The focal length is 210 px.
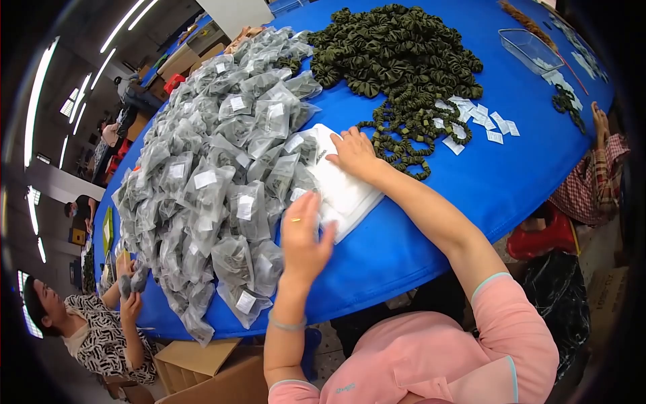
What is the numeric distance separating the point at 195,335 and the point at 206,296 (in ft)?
0.507

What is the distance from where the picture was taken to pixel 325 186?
0.461 meters

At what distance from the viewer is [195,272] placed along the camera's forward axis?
0.404 meters

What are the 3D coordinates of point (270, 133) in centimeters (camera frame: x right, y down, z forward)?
(-11.9, -16.6, 45.3)

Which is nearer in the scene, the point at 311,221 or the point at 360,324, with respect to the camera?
the point at 311,221

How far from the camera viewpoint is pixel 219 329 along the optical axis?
1.478ft

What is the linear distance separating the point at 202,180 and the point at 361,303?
16.19 inches

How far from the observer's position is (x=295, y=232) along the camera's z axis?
310mm

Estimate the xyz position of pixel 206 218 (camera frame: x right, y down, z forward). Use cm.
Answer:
(-23.8, 2.9, 37.9)

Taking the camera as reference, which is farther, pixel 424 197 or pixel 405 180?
pixel 405 180

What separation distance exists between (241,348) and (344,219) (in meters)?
0.821

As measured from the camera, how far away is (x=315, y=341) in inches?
41.41

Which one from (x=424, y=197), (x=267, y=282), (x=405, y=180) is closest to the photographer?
(x=424, y=197)

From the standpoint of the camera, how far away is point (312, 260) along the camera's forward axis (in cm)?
30.8

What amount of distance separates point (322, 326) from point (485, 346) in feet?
3.613

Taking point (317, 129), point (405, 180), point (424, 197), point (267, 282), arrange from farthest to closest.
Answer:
point (317, 129)
point (267, 282)
point (405, 180)
point (424, 197)

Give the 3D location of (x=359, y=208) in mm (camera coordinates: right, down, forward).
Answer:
(77, 9, 422)

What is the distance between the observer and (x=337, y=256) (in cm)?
42.0

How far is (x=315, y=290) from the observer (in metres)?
0.421

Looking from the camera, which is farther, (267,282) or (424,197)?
(267,282)

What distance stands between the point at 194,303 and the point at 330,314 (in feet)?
1.251

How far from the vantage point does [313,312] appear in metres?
0.407

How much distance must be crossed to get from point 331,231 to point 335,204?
12.3 centimetres
